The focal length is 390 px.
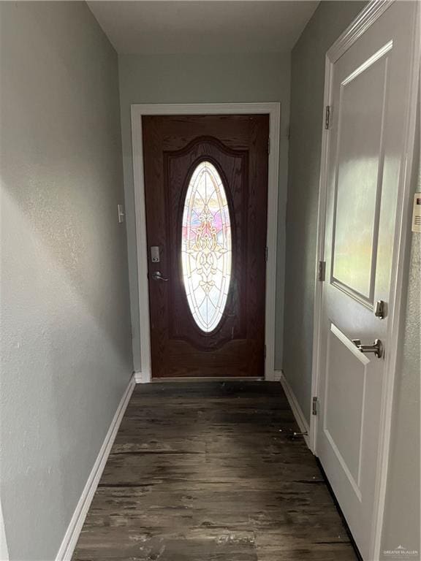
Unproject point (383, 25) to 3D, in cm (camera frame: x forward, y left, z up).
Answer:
(130, -58, 86)

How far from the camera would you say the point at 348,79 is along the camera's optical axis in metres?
1.64

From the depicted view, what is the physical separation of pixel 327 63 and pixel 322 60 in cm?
12

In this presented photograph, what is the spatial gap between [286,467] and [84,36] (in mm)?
2514

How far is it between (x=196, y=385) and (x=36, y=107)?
2290 mm

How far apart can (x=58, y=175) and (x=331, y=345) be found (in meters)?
1.47

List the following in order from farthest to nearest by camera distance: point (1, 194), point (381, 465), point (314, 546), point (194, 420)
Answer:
1. point (194, 420)
2. point (314, 546)
3. point (381, 465)
4. point (1, 194)

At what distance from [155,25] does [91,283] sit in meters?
1.53

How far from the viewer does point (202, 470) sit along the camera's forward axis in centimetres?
213

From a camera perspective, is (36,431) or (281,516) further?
(281,516)

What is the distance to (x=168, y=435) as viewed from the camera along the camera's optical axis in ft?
8.00

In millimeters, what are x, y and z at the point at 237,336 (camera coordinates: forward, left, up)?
(3113, -214, -449)

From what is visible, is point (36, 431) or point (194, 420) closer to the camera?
point (36, 431)

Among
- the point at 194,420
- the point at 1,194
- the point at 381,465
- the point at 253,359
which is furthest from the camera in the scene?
the point at 253,359

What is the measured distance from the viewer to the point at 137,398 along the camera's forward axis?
291cm

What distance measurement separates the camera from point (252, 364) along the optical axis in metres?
3.16

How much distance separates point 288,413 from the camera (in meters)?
2.67

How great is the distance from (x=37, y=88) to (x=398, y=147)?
1268mm

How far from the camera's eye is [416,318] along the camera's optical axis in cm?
115

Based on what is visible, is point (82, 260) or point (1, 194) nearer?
point (1, 194)

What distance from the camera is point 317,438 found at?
2.16 meters

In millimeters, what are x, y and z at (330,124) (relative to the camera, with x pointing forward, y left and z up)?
(1879, -579, 756)

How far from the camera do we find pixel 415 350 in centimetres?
115
